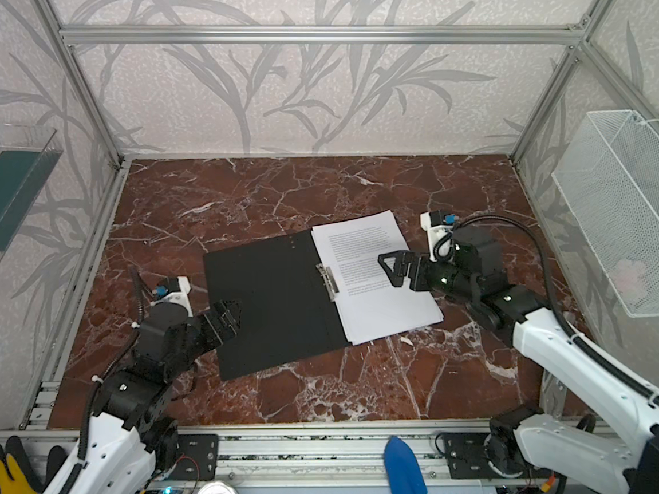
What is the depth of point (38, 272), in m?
0.923
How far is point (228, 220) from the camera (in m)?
1.096
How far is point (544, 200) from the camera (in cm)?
117.7
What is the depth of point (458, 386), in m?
0.844
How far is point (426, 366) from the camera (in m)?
0.863
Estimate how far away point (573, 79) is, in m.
1.038
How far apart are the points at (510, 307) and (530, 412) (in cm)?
21.8
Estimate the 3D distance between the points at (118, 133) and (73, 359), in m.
0.617
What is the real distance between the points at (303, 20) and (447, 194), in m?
0.599
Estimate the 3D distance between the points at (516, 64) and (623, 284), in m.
0.574
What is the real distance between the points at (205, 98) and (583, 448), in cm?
103.0
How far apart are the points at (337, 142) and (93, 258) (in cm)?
72.7
